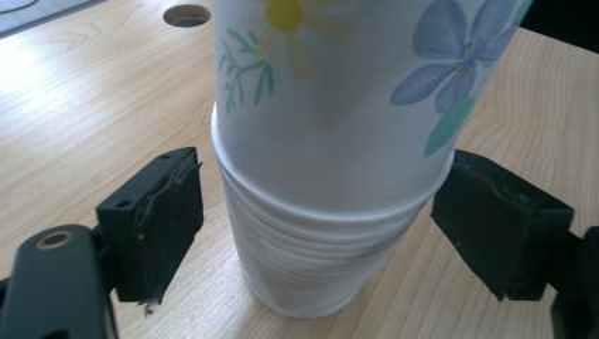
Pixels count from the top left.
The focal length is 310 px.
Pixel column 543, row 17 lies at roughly 40.7 cm from the camera.
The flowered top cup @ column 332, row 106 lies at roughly 5.0 cm from the camera.
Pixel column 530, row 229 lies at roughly 6.6 cm from the camera.
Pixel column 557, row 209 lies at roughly 6.4 cm from the camera.
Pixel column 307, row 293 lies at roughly 12.2 cm from the camera.
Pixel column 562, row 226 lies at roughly 6.5 cm from the camera.
